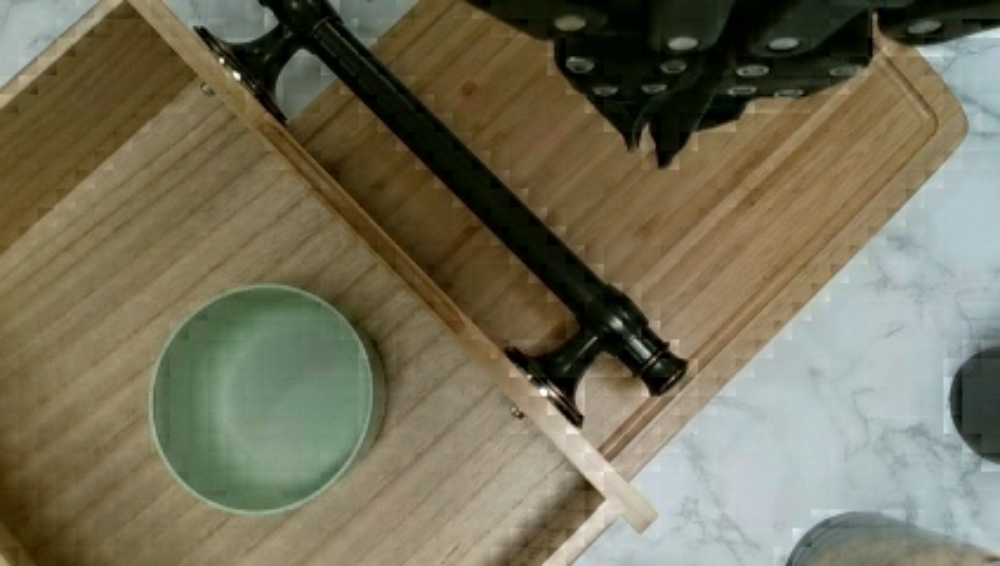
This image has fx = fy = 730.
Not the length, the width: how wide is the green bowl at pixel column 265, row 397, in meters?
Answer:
0.115 meters
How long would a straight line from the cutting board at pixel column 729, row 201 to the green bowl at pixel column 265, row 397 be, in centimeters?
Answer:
29.1 centimeters
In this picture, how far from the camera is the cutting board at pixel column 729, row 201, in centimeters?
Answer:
43.5 centimeters
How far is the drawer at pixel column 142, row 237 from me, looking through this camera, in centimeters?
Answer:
42.8 centimeters
